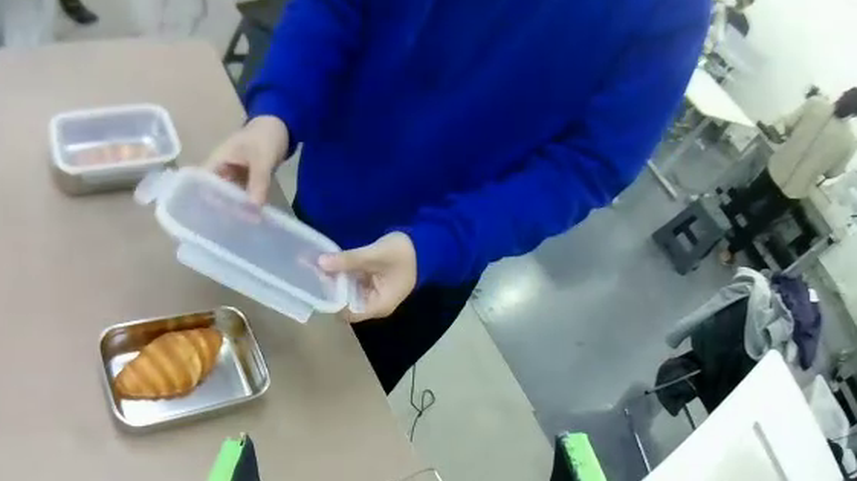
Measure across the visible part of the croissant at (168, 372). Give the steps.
Real span ≈ 7.4 cm
Edges: (165, 335), (171, 398)
Span in the image = √((171 − 165)² + (398 − 335)²) = 63 px
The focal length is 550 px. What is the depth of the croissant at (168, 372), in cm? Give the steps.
Depth = focal length × real span ÷ span in the image = 550 × 7.4 ÷ 63 = 64.6 cm
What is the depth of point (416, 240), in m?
0.57
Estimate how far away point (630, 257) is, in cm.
293.1
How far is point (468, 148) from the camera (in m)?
0.64
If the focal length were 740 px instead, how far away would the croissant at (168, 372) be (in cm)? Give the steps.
Depth = focal length × real span ÷ span in the image = 740 × 7.4 ÷ 63 = 86.9 cm
